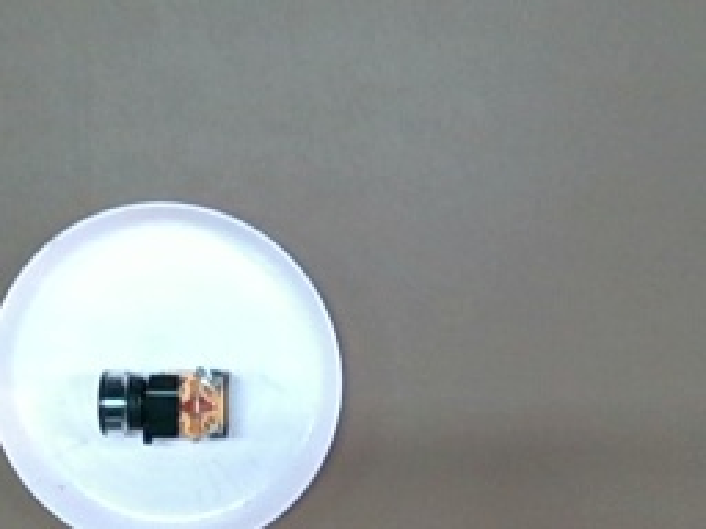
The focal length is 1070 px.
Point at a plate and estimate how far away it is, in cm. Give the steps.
Position in the image: (147, 287)
Edge pixels: (39, 252), (290, 504)
Apparent size = √((290 - 39)² + (504 - 252)²) = 356 px
Physical size ≈ 18.6 cm
Depth = focal length × physical size / apparent size = 1070 × 18.6 / 356 = 55.9 cm
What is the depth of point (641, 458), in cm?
57.7
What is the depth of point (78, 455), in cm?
57.7
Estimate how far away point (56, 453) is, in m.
0.577
